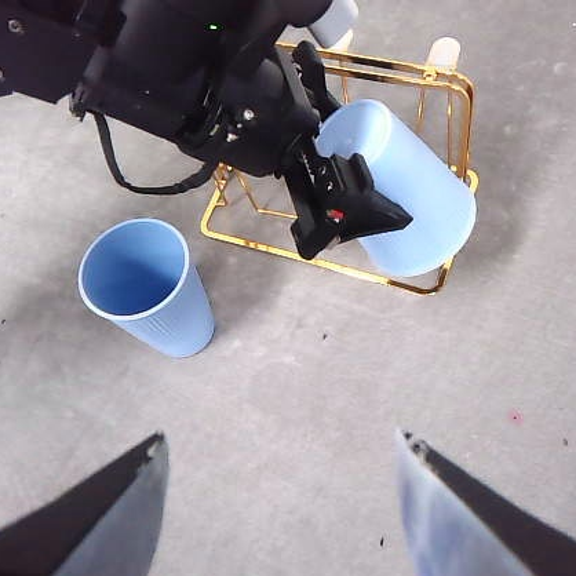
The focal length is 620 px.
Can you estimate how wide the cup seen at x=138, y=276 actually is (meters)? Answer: 0.106
